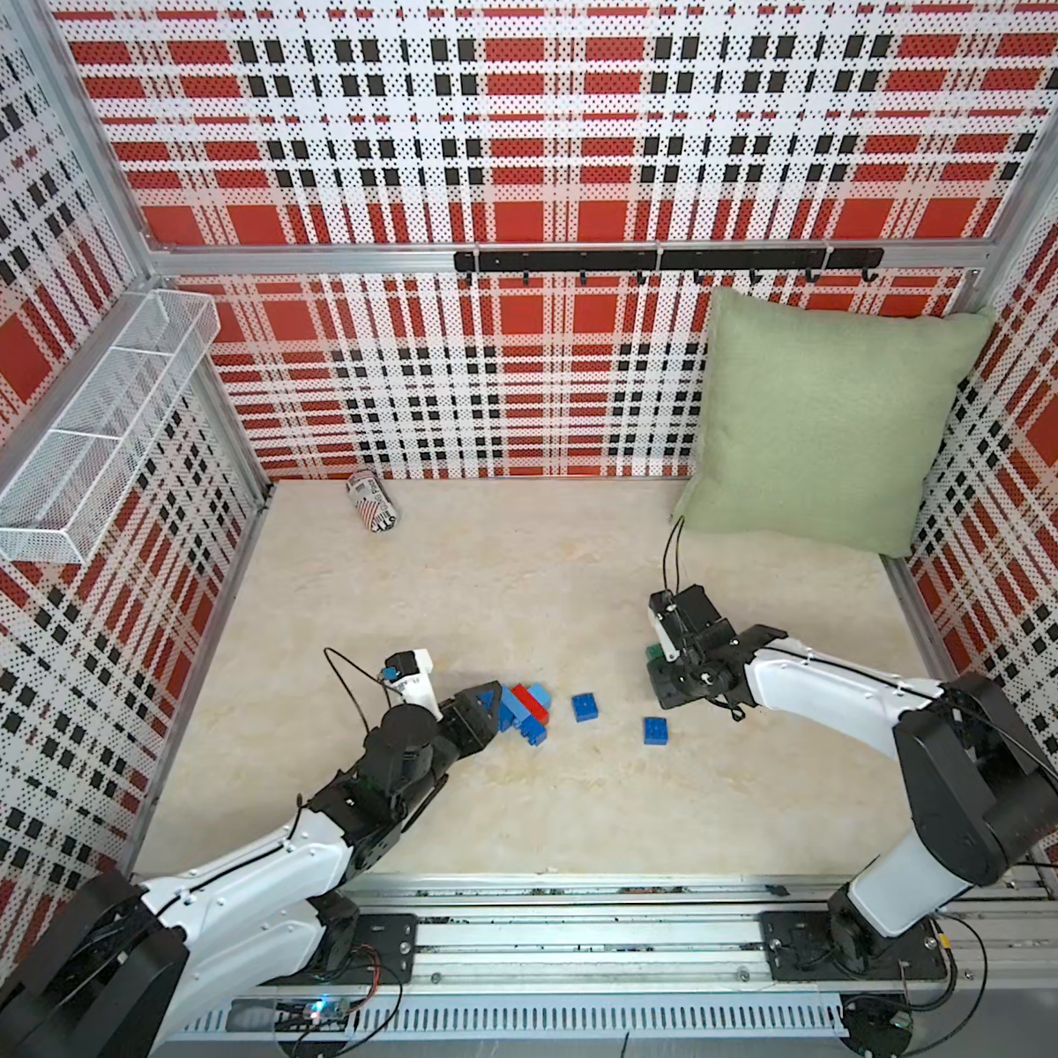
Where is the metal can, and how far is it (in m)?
(368, 492), 1.185 m
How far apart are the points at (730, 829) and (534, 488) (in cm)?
68.5
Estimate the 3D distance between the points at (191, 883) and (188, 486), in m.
0.73
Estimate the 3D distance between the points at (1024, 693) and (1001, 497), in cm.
27.7
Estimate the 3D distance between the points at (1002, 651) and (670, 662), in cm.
50.8
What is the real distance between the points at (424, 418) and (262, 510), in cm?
37.2
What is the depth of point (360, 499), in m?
1.19
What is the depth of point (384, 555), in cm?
113.7
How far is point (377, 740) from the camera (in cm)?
63.3
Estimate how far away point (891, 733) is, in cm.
47.9
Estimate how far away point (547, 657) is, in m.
1.00
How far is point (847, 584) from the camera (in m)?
1.10
